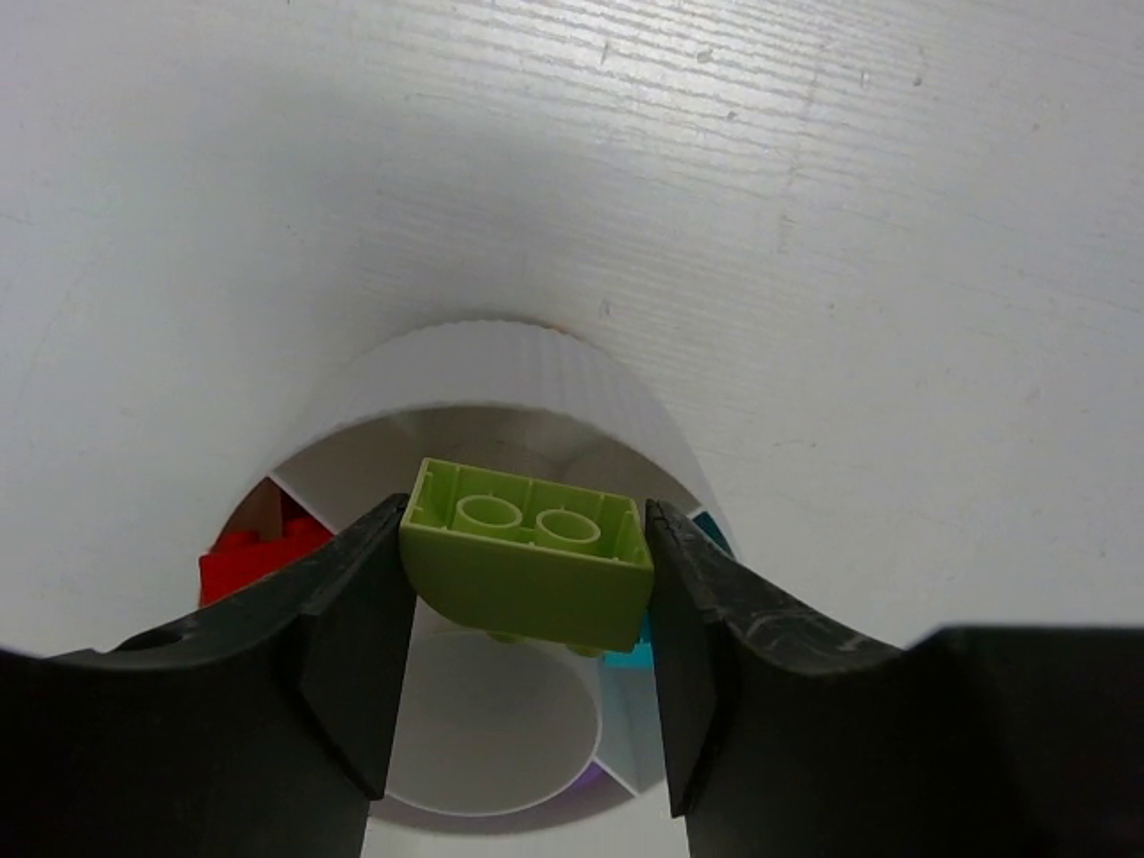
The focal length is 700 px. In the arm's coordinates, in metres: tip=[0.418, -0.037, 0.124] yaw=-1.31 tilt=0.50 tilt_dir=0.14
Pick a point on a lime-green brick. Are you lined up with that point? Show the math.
Lime-green brick: pixel (506, 553)
Spot straight below the gripper: (533, 514)
Gap right in the image ≈ -0.006 m
Gap up in the image ≈ 0.006 m (as if seen from straight overhead; perspective puts the point's pixel below the landing spot)
Image right, in the arm's axes = (cos(yaw), sin(yaw)) = (cos(-1.31), sin(-1.31)) = (0.258, -0.966)
Image up, in the arm's axes = (-sin(yaw), cos(yaw)) = (0.966, 0.258)
Move = gap right × image right + gap up × image up = -0.006 × (0.258, -0.966) + 0.006 × (0.966, 0.258) = (0.004, 0.007) m
New position = tip + move = (0.418, -0.037) + (0.004, 0.007) = (0.422, -0.030) m
Length of the move = √(0.004² + 0.007²) = 0.008 m
Lined up (within 0.02 m)? 0.008 < 0.02, so yes
